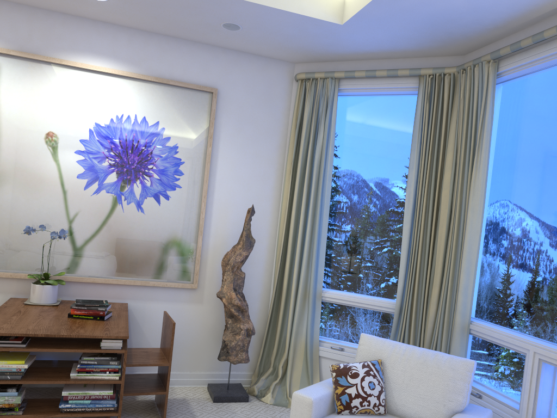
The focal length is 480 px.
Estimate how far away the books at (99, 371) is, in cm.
261.4
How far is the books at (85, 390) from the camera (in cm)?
260.3
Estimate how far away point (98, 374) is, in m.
2.603
